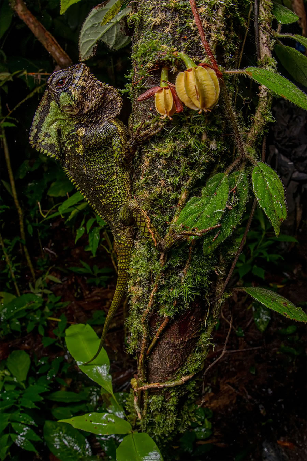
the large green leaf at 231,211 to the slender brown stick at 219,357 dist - 114 mm.
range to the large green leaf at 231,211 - 277 mm.
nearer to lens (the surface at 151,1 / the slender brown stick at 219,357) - The surface at 151,1.
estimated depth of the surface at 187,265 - 295 mm.
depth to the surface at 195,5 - 265 mm.
